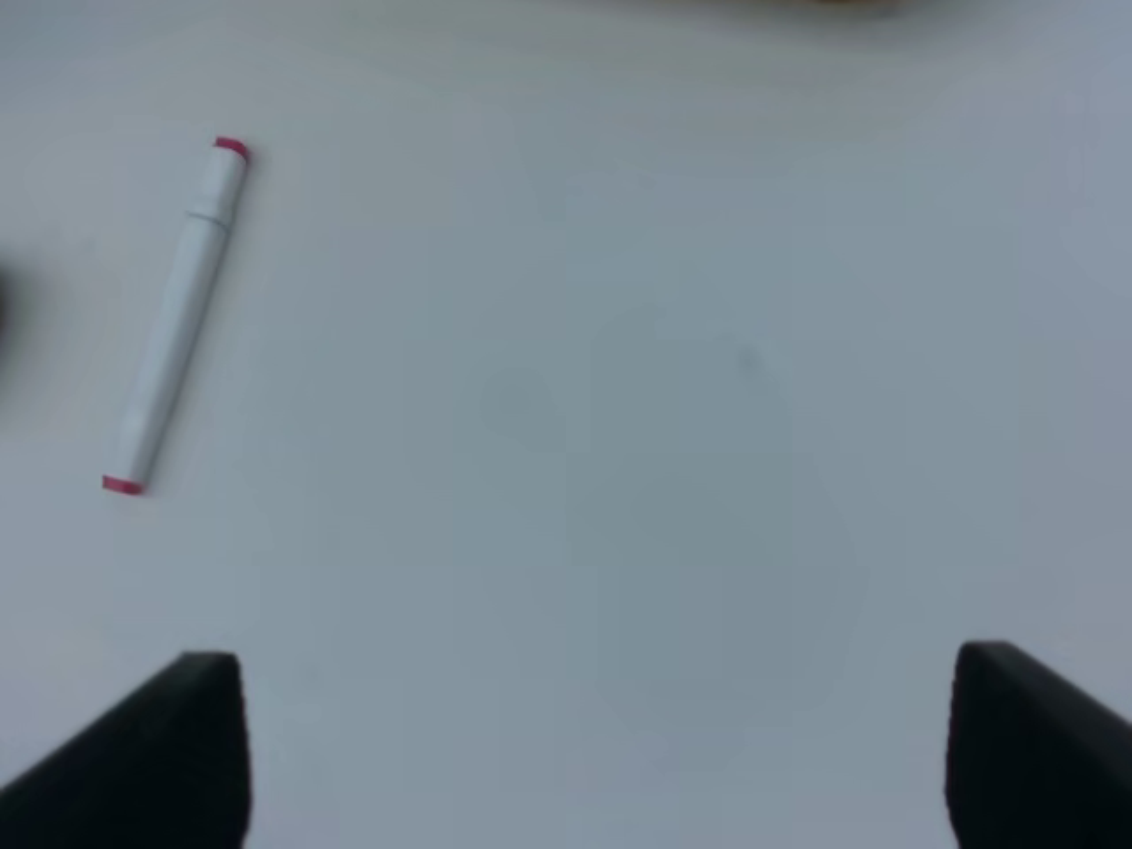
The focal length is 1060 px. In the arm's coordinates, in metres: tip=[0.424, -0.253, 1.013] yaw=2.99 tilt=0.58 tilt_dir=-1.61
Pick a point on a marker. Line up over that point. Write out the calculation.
Marker: at (174, 319)
Spot straight below the gripper: (633, 647)
Gap right in the image: about -0.183 m
Gap up in the image: about 0.132 m
Image right, in the arm's axes = (cos(yaw), sin(yaw)) = (cos(2.99), sin(2.99)) = (-0.989, 0.151)
Image up, in the arm's axes = (-sin(yaw), cos(yaw)) = (-0.151, -0.989)
Move = gap right * image right + gap up * image up = -0.183 * (-0.989, 0.151) + 0.132 * (-0.151, -0.989) = (0.161, -0.158) m
Goal = tip + move = (0.424, -0.253) + (0.161, -0.158) = (0.585, -0.411) m
Length of the move = sqrt(0.161^2 + (-0.158)^2) = 0.226 m
Lined up to begin with (within 0.02 m)? 0.226 >= 0.02, so no
